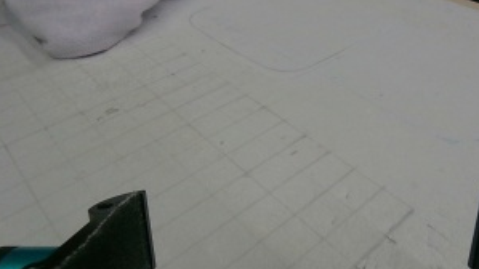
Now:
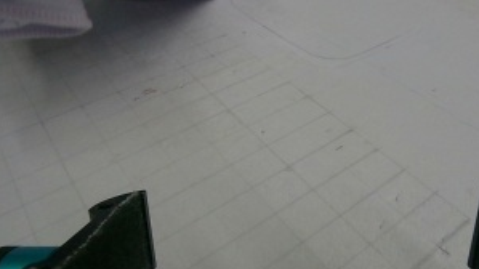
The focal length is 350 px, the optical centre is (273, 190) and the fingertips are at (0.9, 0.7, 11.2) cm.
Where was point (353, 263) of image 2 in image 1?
[307, 257]
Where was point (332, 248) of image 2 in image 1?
[288, 245]
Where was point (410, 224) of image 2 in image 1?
[360, 218]
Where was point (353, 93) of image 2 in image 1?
[306, 102]
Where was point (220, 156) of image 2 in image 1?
[181, 167]
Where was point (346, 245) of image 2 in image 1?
[301, 241]
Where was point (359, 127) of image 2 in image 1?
[312, 132]
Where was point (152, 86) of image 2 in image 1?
[114, 106]
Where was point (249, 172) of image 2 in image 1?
[209, 180]
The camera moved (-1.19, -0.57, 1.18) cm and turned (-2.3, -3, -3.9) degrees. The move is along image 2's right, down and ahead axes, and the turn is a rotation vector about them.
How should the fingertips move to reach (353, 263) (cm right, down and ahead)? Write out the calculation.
In image 1: (307, 257)
Lens distortion: small
With the camera's turn undone = (307, 257) rotated by (2.3, 3, 3.9) degrees = (321, 246)
Parallax in x = 321 - 353 = -32 px
Pixels from centre = 321 - 273 = 48 px
Depth = (focal length * move right - pixels from centre * move ahead) / parallax = (350 * (-1.19) - 48 * 1.18) / (-32) = (-416.5 - 56.64) / (-32) = -473.14 / (-32) = 14.8 cm
Right of the camera = (x - centre x) * depth / focal length = (353 - 273) * 14.8 / 350 = 3.4 cm
Down from the camera = (y - centre y) * depth / focal length = (263 - 190) * 14.8 / 350 = 3.1 cm
From the fingertips = (right, down, depth) - fingertips = (3.4, 3.1, 14.8) - (0.9, 0.7, 11.2) = (2.5, 2.4, 3.6) cm
Would the fingertips close on that exact spot? no
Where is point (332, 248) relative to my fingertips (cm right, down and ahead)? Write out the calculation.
In image 1: (288, 245)
Lens distortion: small
With the camera's turn undone = (288, 245) rotated by (2.3, 3, 3.9) degrees = (303, 232)
Parallax in x = 303 - 332 = -29 px
Pixels from centre = 303 - 273 = 30 px
Depth = (focal length * move right - pixels from centre * move ahead) / parallax = (350 * (-1.19) - 30 * 1.18) / (-29) = (-416.5 - 35.4) / (-29) = -451.9 / (-29) = 15.6 cm
Right of the camera = (x - centre x) * depth / focal length = (332 - 273) * 15.6 / 350 = 2.6 cm
Down from the camera = (y - centre y) * depth / focal length = (248 - 190) * 15.6 / 350 = 2.6 cm
From the fingertips = (right, down, depth) - fingertips = (2.6, 2.6, 15.6) - (0.9, 0.7, 11.2) = (1.7, 1.9, 4.4) cm
Would the fingertips close on that exact spot? no
